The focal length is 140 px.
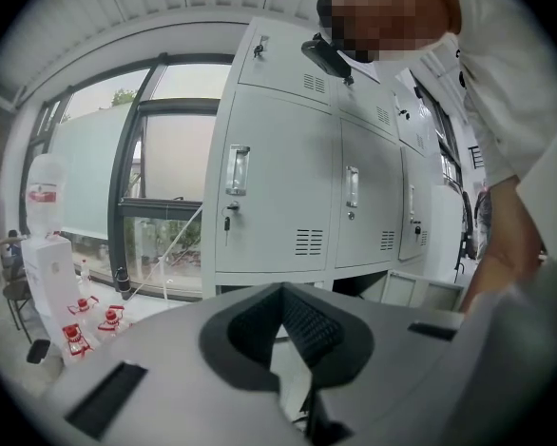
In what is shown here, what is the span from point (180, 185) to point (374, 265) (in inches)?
52.18

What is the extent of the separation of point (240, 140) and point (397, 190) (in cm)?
50.7

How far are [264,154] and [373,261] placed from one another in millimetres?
424

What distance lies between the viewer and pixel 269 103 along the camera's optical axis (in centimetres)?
27.6

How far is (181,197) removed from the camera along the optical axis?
1.03 meters

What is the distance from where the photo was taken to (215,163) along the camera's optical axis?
261mm

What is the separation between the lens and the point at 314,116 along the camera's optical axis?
1.003ft

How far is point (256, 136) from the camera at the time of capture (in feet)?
0.91

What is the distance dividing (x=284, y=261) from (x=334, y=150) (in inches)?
11.67

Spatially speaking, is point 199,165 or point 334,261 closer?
point 334,261

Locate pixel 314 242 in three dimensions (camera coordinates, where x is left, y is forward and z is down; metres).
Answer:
(-0.083, 0.329, 0.047)

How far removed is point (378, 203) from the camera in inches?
14.81

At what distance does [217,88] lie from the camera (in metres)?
0.83

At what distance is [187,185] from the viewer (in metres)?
1.02

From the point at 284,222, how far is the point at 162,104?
1.38 meters

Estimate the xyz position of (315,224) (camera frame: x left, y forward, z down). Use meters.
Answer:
(-0.084, 0.326, 0.005)

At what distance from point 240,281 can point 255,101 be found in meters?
0.41

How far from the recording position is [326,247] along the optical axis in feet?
1.11

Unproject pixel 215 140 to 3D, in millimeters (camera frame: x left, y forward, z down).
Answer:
(132, 256, -170)

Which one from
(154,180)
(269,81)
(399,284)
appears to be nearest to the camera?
(269,81)

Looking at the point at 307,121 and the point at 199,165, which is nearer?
the point at 307,121

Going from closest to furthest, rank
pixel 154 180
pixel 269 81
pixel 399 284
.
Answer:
pixel 269 81, pixel 399 284, pixel 154 180
